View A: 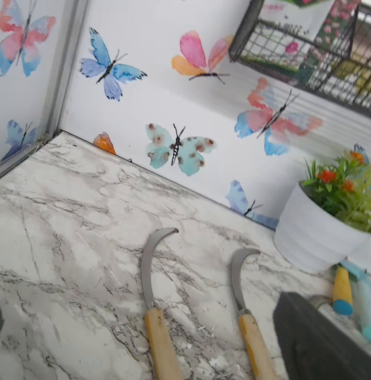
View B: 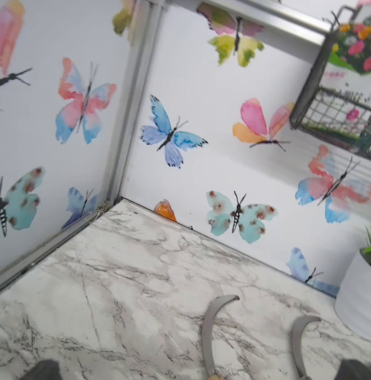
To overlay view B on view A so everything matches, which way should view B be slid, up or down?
up
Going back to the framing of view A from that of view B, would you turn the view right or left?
right
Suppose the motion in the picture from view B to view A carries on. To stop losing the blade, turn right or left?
left
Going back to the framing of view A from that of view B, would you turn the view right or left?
right
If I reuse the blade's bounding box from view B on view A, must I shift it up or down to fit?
up
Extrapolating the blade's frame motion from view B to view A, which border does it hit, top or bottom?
top
